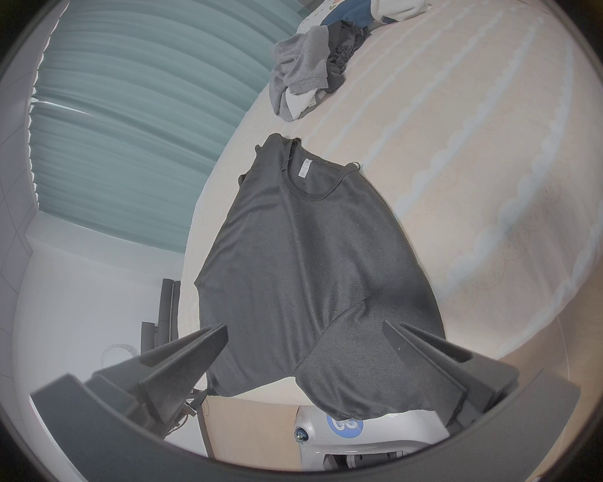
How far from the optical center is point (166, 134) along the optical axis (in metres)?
1.049

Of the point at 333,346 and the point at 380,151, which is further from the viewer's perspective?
the point at 380,151

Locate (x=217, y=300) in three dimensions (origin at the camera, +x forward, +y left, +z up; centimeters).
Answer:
(41.1, 22.3, -15.7)

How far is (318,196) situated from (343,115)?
152 millimetres

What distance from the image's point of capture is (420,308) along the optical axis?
0.110 metres

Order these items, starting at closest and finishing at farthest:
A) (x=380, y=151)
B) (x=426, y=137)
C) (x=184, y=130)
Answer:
(x=426, y=137) → (x=380, y=151) → (x=184, y=130)

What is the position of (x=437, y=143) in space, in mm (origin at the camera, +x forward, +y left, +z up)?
(126, -133, 95)

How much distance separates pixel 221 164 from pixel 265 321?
3.761 feet

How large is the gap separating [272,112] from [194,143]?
1.166 m

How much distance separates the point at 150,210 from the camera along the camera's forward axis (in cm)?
156.7

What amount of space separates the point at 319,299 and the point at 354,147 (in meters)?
0.197

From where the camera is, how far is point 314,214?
0.733ft

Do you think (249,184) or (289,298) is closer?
(289,298)

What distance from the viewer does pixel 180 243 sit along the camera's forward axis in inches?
85.34

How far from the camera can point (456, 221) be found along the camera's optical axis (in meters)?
0.107

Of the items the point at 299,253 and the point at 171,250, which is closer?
the point at 299,253

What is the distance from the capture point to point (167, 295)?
1865 mm

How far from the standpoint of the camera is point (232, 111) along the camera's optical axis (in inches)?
44.54

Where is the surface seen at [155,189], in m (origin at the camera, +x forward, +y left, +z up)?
(1.409, 1.530, 0.538)

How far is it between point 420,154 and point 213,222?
0.709 m

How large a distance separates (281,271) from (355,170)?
16.7 cm

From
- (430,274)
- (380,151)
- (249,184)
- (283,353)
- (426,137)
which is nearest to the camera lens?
(430,274)

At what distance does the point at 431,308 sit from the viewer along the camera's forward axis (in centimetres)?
10.5
